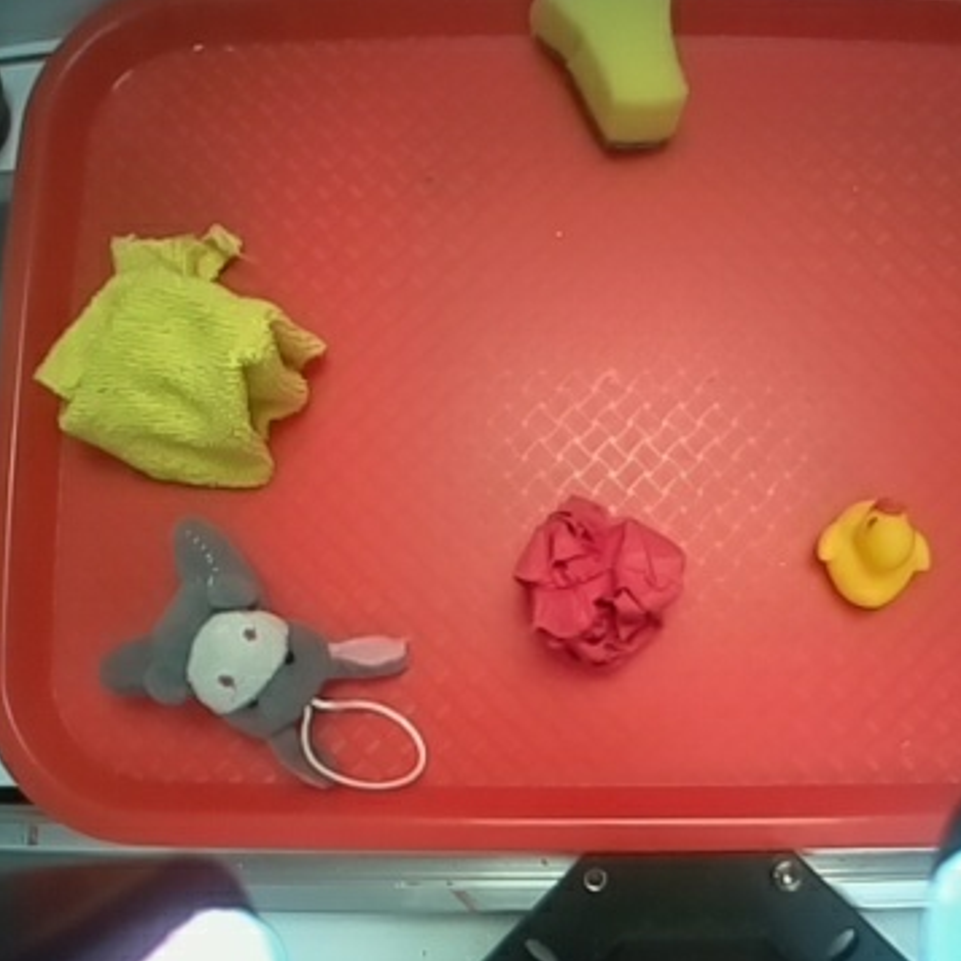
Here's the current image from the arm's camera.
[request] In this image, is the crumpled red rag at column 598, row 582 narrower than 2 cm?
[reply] No
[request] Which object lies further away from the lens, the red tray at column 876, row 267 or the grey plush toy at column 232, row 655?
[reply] The red tray lies farther out.
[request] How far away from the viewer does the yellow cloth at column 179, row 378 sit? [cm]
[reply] 25.6 cm or so.
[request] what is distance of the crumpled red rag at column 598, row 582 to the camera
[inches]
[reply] I'd say 10.2 in.
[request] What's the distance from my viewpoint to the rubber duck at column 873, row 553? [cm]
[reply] Roughly 28.6 cm from the viewpoint.
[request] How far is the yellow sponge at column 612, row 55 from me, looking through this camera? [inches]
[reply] Close to 11.1 in.
